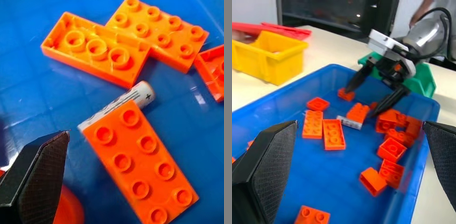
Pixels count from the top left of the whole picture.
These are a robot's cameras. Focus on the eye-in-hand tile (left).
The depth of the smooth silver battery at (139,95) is 13.1 centimetres.
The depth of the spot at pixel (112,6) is 17.0 centimetres.
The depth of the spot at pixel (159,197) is 11.1 centimetres.
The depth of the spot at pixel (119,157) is 11.4 centimetres.
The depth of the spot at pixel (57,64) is 15.0 centimetres.
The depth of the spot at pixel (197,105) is 14.2 centimetres.
